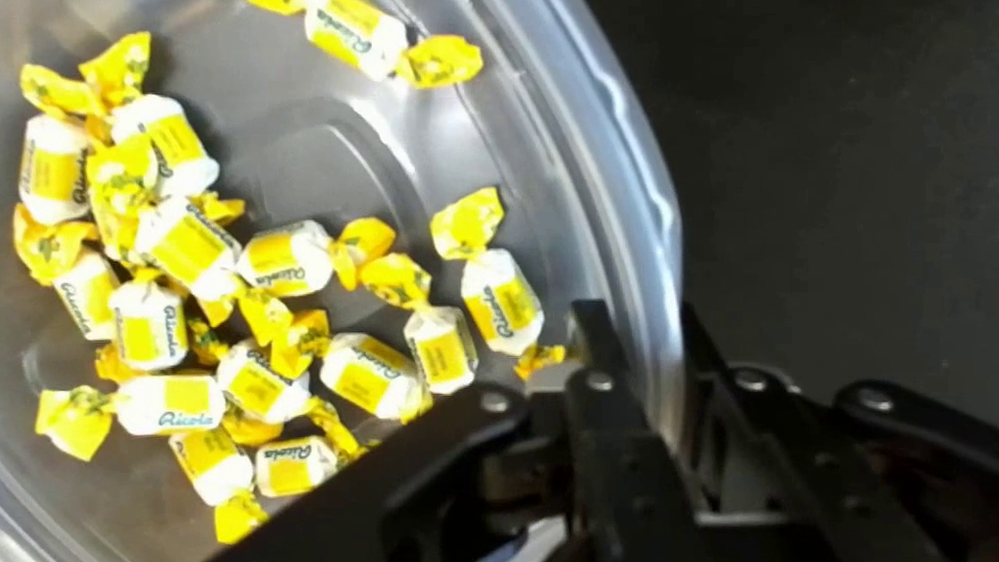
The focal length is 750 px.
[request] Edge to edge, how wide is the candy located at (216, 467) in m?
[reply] 0.016 meters or so.
